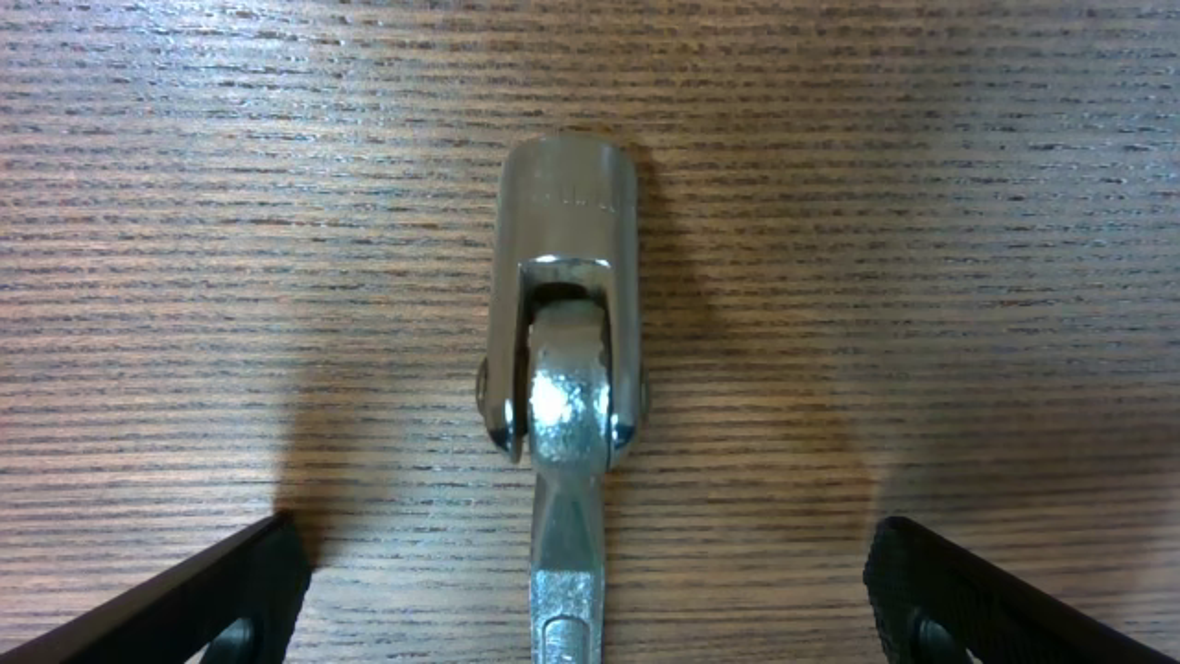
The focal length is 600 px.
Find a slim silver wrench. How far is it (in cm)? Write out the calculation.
Location: (563, 390)
Edge pixels: (478, 398), (644, 398)
Apparent span = 644 - 478 = 166 px
True span ≈ 1.7 cm
Depth = focal length · true span / apparent span = 600 · 1.7 / 166 = 6.1 cm
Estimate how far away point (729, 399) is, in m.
0.092
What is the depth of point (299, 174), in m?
0.078
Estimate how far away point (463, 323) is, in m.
0.086
